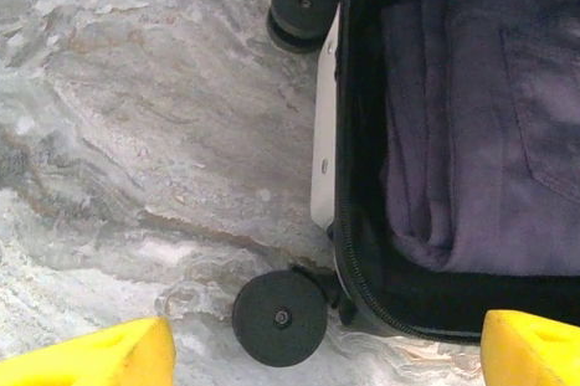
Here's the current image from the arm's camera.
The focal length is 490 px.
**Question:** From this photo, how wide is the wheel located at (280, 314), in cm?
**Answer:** Approximately 5.8 centimetres.

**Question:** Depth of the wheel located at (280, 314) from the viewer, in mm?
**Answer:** Approximately 299 millimetres.

